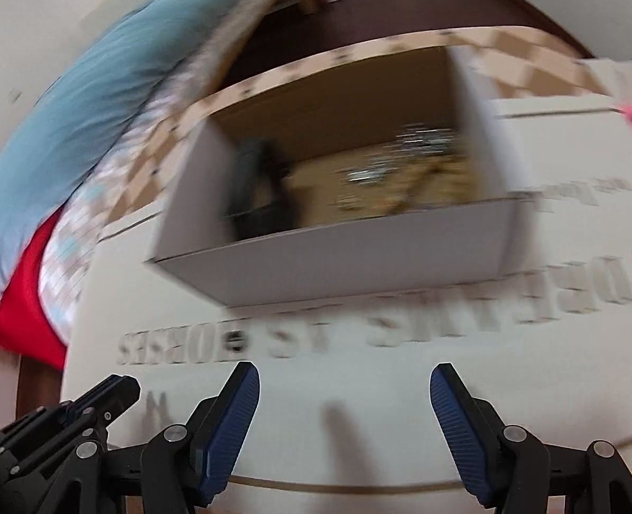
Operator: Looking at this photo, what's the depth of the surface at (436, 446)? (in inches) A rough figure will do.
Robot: 5 in
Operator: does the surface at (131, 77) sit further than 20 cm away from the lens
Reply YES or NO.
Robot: YES
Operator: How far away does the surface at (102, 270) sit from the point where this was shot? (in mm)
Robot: 314 mm
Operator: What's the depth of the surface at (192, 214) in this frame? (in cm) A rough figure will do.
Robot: 19 cm
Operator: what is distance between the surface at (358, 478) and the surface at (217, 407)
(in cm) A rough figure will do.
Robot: 9 cm
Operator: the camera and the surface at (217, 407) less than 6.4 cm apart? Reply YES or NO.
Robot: NO
